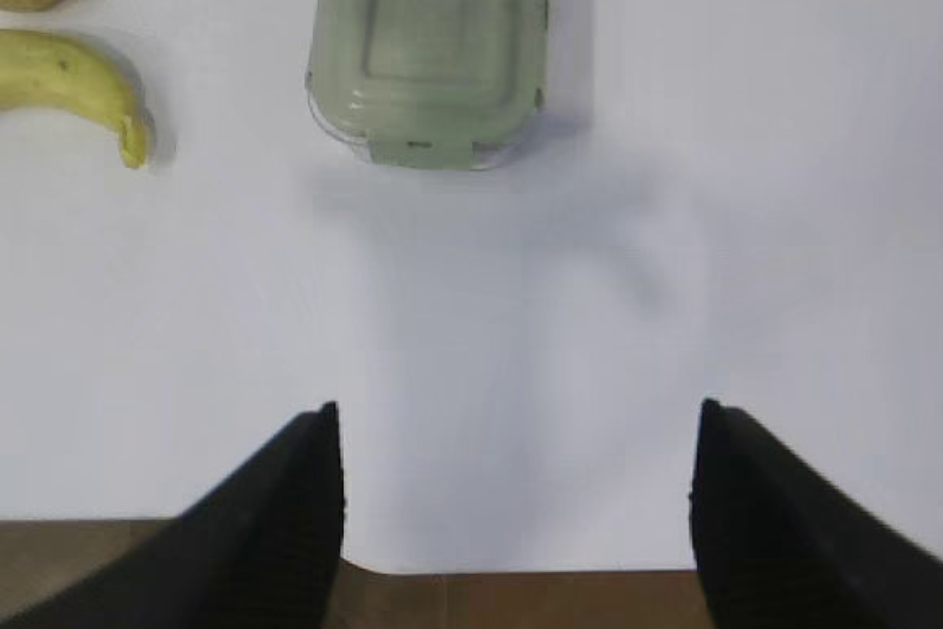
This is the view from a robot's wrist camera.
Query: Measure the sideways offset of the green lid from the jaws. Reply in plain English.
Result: Around 1.3 inches left.
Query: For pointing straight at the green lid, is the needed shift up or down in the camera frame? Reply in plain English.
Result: Go up.
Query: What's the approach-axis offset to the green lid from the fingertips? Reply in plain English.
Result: The green lid: 10.5 inches.
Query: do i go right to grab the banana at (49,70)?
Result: no
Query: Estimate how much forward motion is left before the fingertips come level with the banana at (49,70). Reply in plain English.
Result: Around 11.5 inches forward.
